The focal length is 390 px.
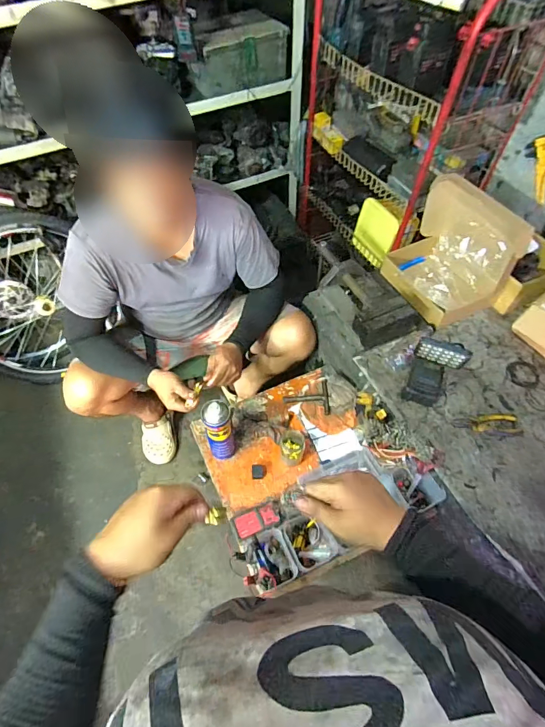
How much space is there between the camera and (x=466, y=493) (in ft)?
2.867

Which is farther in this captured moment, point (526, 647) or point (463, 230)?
point (463, 230)

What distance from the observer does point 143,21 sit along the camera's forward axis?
1439 mm

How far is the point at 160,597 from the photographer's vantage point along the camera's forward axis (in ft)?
4.044

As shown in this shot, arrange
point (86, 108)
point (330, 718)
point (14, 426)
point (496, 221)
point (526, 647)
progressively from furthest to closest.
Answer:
1. point (14, 426)
2. point (496, 221)
3. point (86, 108)
4. point (526, 647)
5. point (330, 718)

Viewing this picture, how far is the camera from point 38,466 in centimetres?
144.9

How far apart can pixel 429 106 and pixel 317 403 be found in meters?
0.826

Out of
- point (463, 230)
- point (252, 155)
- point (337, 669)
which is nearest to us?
point (337, 669)

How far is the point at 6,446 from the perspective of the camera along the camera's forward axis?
1487mm

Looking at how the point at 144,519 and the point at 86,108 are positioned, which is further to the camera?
the point at 86,108

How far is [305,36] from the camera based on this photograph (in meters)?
1.464

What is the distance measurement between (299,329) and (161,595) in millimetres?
969

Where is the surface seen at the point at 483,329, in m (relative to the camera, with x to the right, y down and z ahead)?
(0.587, -0.092, 1.128)

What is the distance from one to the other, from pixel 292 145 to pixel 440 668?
183.1 cm

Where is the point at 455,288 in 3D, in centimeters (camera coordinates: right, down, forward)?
(52.8, -21.5, 117.6)

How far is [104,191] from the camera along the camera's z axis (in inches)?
31.79

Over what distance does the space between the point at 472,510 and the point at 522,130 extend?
1.054 meters

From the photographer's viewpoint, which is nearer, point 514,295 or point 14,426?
point 514,295

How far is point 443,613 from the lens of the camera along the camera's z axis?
0.890 ft

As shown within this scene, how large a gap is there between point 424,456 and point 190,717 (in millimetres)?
724

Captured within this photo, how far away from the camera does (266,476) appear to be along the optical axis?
0.968m

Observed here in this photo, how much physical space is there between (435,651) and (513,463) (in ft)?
2.700

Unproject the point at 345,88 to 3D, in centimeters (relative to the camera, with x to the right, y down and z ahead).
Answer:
(31.4, -118.9, 177.7)
